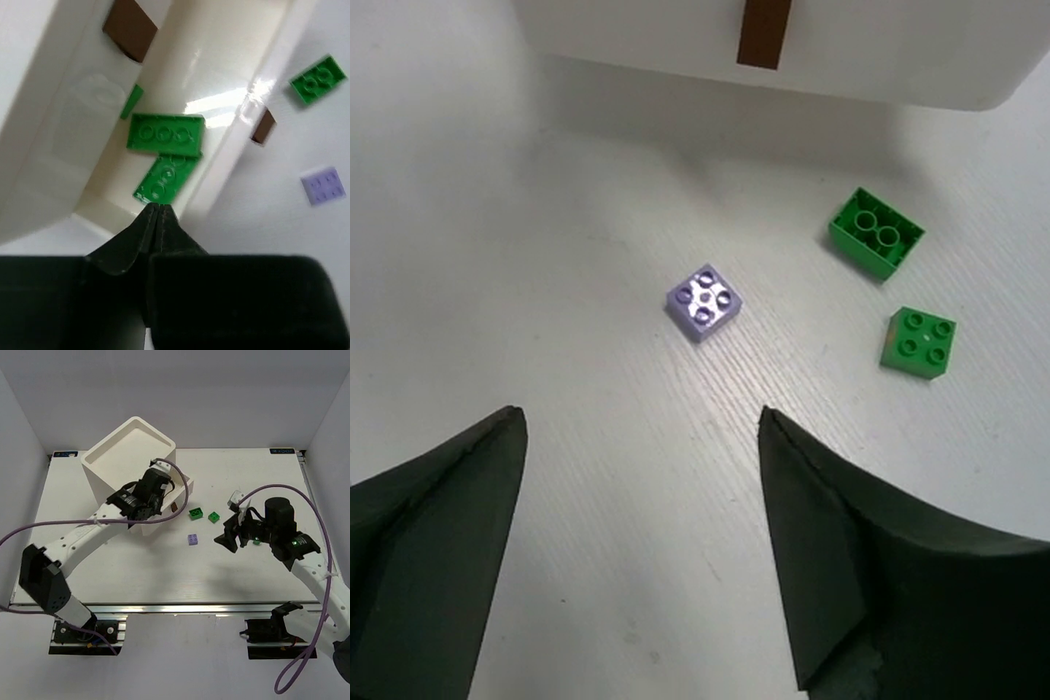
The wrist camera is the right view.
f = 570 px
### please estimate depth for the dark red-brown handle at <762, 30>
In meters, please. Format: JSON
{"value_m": 0.257}

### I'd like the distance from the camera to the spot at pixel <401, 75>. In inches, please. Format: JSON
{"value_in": 15.3}

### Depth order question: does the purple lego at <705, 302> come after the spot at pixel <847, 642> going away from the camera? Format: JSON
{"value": true}

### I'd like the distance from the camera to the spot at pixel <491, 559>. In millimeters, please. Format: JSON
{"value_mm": 123}

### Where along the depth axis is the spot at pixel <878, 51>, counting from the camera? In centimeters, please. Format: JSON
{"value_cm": 27.2}

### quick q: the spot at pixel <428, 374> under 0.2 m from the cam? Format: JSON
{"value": false}

